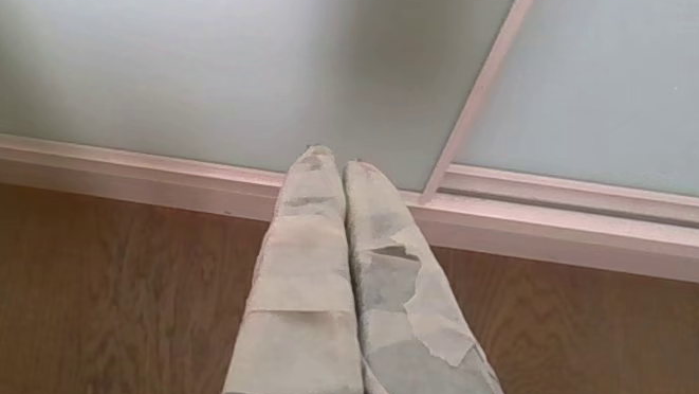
The real-world distance between the spot at pixel [173, 132] and the spot at pixel [81, 65] is approximately 10.9 centimeters.
The straight-line distance between the spot at pixel [624, 356] and the spot at pixel [86, 310] is 55.6 centimeters.
From the viewpoint of this photo, the spot at pixel [477, 202] is 68.3 centimeters away.
